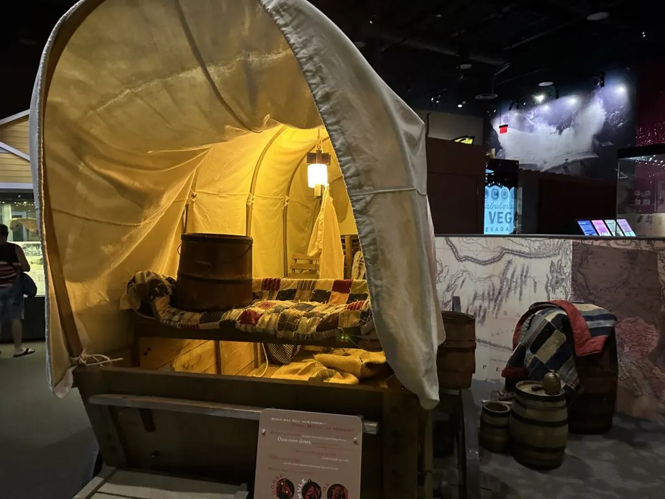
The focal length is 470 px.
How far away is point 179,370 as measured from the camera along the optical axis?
260 cm

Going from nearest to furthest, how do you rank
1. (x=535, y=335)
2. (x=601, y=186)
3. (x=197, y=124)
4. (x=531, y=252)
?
(x=197, y=124)
(x=535, y=335)
(x=531, y=252)
(x=601, y=186)

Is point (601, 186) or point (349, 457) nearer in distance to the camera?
point (349, 457)

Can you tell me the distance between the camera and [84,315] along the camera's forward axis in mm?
1976

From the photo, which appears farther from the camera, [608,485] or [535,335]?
[535,335]

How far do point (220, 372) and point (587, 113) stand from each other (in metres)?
9.62

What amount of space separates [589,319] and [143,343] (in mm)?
2994

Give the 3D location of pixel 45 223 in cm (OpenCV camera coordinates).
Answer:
(-104, -10, 170)

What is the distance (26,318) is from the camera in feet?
20.3

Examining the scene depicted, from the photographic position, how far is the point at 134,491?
169 cm

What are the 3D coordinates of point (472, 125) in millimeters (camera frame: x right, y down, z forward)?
(3451, -3050, 11586)

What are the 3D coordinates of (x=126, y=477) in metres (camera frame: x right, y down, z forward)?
(-0.78, 0.87, 1.78)

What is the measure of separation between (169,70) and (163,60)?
0.15 ft

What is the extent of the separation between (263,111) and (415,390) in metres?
1.26

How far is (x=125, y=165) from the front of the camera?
2.10 m

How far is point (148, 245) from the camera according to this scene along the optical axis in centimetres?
253

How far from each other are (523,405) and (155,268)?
2.36 metres

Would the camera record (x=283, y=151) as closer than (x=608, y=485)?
No

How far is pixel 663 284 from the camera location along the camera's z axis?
362cm

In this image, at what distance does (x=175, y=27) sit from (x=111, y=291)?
1203 millimetres

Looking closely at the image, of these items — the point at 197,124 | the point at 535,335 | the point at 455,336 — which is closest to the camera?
the point at 197,124

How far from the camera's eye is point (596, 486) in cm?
279

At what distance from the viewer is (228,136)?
2.18 m
